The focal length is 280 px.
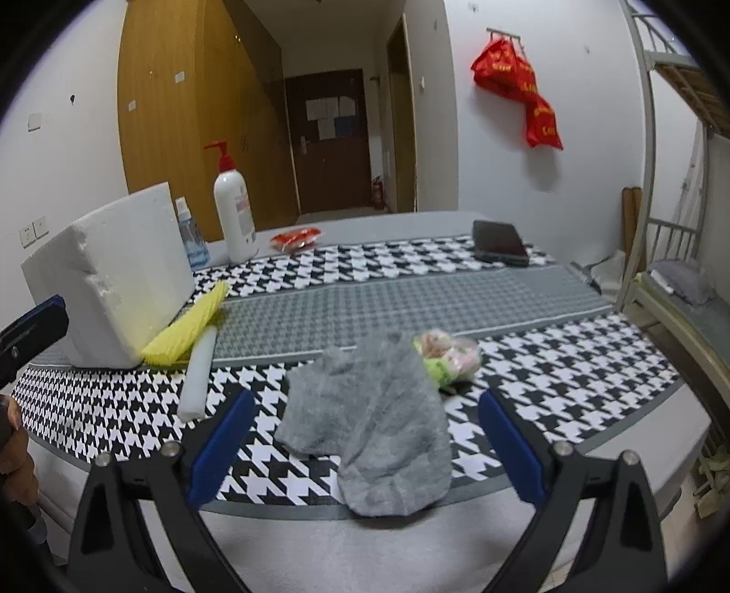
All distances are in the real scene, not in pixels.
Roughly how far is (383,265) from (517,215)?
4.320 feet

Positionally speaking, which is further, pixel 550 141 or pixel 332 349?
pixel 550 141

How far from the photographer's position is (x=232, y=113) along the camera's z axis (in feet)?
4.55

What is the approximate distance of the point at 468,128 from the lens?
1.05 meters

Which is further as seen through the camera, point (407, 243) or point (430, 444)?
point (407, 243)

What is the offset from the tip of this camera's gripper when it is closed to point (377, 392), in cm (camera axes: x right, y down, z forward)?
(0.5, 0.6, 1.2)

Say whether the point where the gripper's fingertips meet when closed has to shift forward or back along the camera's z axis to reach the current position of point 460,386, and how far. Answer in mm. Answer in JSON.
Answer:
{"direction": "forward", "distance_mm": 51}

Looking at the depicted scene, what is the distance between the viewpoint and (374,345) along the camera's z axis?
0.16m

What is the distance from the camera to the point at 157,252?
0.838ft

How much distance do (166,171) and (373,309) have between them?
1576 millimetres

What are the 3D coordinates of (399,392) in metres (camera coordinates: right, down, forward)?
(0.017, 0.041, 0.135)

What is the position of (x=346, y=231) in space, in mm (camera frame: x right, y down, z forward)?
(-34, -140, 479)

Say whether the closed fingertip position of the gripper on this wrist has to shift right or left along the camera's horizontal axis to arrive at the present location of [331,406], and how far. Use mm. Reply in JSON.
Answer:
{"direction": "left", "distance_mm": 21}

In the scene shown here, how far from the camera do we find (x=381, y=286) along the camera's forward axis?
1.004 feet

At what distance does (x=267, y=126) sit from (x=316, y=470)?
2.94 metres

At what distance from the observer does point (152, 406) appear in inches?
6.89

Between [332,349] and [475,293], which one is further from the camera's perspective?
[475,293]

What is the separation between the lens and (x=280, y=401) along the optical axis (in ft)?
0.60

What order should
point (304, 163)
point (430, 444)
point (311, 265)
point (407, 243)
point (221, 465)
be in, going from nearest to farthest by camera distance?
point (221, 465)
point (430, 444)
point (311, 265)
point (407, 243)
point (304, 163)

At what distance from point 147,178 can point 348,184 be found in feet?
9.40

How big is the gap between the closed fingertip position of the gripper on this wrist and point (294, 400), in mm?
56

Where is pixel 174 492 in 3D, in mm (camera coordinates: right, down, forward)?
(-47, 45, 46)

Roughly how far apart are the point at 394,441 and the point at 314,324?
6.06 inches

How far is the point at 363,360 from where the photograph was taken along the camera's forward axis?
0.16 m

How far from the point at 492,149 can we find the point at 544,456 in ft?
4.75

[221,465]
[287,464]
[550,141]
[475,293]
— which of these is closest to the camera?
[221,465]

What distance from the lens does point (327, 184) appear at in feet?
11.70
